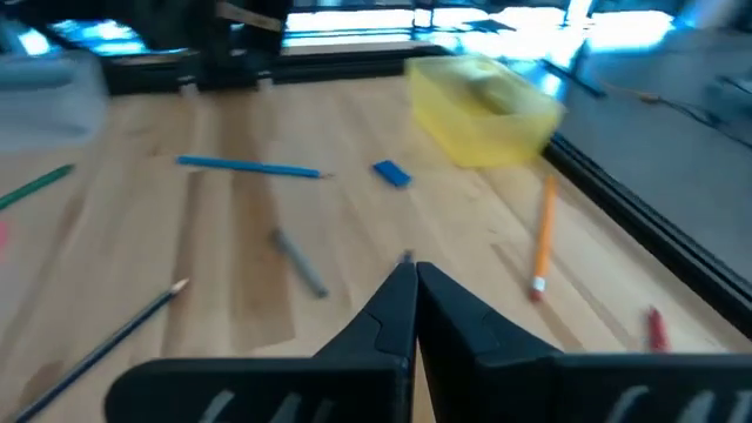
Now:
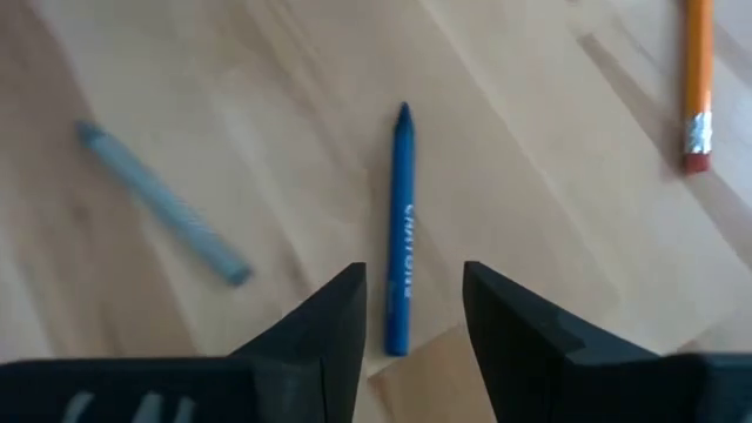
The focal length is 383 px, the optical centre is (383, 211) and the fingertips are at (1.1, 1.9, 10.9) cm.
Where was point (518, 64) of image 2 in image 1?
[463, 248]
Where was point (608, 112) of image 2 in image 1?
[499, 271]
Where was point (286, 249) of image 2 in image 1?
[344, 288]
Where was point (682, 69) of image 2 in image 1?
[534, 262]
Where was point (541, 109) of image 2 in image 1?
[469, 265]
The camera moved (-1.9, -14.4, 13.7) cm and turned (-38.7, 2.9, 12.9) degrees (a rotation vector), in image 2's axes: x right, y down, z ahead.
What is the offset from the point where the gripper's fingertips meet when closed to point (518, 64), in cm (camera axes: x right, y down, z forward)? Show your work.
Match in image 1: (463, 248)
Lens distortion: small
Corrected for the turn = (463, 248) rotated by (38.7, -2.9, -12.9) degrees = (430, -58)
Disparity in y = -58 - 64 = -122 px
Pixels from centre = -58 - 211 = -269 px
Depth = (focal length · move down - pixels from centre · move ahead) / disparity = (383 · (-14.4) - (-269) · 13.7) / (-122) = (-5515.2 - (-3685.3)) / (-122) = -1829.9 / (-122) = 15.0 cm
Right of the camera = (x - centre x) · depth / focal length = (518 - 383) · 15.0 / 383 = 5.3 cm
Down from the camera = (y - centre y) · depth / focal length = (64 - 211) · 15.0 / 383 = -5.8 cm
Offset = (right, down, depth) - fingertips = (5.3, -5.8, 15.0) - (1.1, 1.9, 10.9) = (4.2, -7.7, 4.1) cm
Is that point where the fingertips would close? no
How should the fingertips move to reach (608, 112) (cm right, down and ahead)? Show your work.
Match in image 1: (499, 271)
Lens distortion: small
Corrected for the turn = (499, 271) rotated by (38.7, -2.9, -12.9) degrees = (474, -37)
Disparity in y = -37 - 112 = -149 px
Pixels from centre = -37 - 211 = -248 px
Depth = (focal length · move down - pixels from centre · move ahead) / disparity = (383 · (-14.4) - (-248) · 13.7) / (-149) = (-5515.2 - (-3397.6)) / (-149) = -2117.6 / (-149) = 14.2 cm
Right of the camera = (x - centre x) · depth / focal length = (608 - 383) · 14.2 / 383 = 8.3 cm
Down from the camera = (y - centre y) · depth / focal length = (112 - 211) · 14.2 / 383 = -3.7 cm
Offset = (right, down, depth) - fingertips = (8.3, -3.7, 14.2) - (1.1, 1.9, 10.9) = (7.2, -5.6, 3.3) cm
Is that point where the fingertips would close? no
